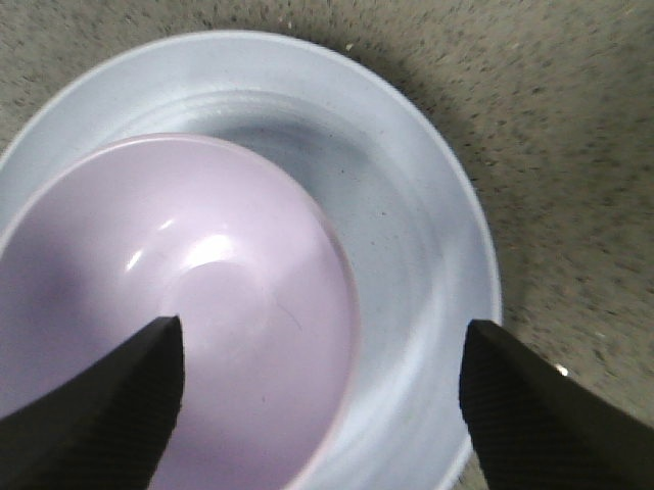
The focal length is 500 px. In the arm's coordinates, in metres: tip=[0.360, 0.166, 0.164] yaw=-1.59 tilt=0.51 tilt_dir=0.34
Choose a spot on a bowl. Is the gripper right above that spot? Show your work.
Bowl: at (185, 225)
Going straight down, the gripper lands at: (350, 336)
Error right in the picture ≈ -0.079 m
Error up in the picture ≈ 0.040 m
Picture right, in the arm's axes = (cos(yaw), sin(yaw)) = (cos(-1.59), sin(-1.59)) = (-0.019, -1.000)
Picture up, in the arm's axes = (-sin(yaw), cos(yaw)) = (1.000, -0.019)
Move = error right × picture right + error up × picture up = -0.079 × (-0.019, -1.000) + 0.040 × (1.000, -0.019) = (0.042, 0.078) m
Goal = tip + move = (0.360, 0.166) + (0.042, 0.078) = (0.402, 0.244) m
Distance to move = √(0.042² + 0.078²) = 0.089 m
Lined up (within 0.02 m)? 0.089 ≥ 0.02, so no
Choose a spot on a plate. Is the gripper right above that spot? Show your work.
Plate: at (280, 96)
Going straight down, the gripper lands at: (350, 336)
Error right in the picture ≈ -0.038 m
Error up in the picture ≈ 0.097 m
Picture right, in the arm's axes = (cos(yaw), sin(yaw)) = (cos(-1.59), sin(-1.59)) = (-0.019, -1.000)
Picture up, in the arm's axes = (-sin(yaw), cos(yaw)) = (1.000, -0.019)
Move = error right × picture right + error up × picture up = -0.038 × (-0.019, -1.000) + 0.097 × (1.000, -0.019) = (0.098, 0.036) m
Goal = tip + move = (0.360, 0.166) + (0.098, 0.036) = (0.458, 0.202) m
Distance to move = √(0.098² + 0.036²) = 0.104 m
Lined up (within 0.02 m)? 0.104 ≥ 0.02, so no
